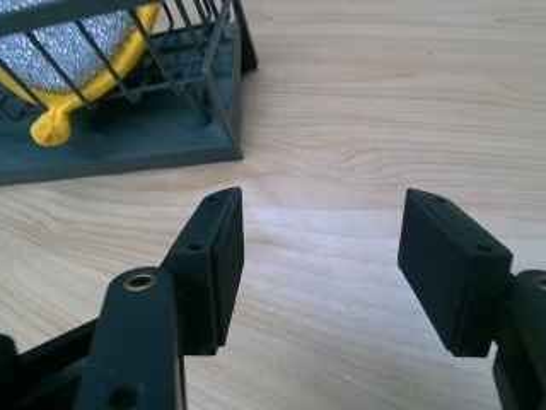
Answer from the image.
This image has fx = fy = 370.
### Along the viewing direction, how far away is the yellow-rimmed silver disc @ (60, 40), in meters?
The depth is 0.196 m.

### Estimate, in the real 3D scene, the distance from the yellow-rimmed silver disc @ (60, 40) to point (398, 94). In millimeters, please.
188 mm or so.

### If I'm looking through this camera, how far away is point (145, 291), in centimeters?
Depth: 6.8 cm.

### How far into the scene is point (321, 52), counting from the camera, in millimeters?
Somewhere near 265 mm.

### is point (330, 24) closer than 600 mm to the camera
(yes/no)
yes

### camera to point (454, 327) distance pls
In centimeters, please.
I'd estimate 7.7 cm.

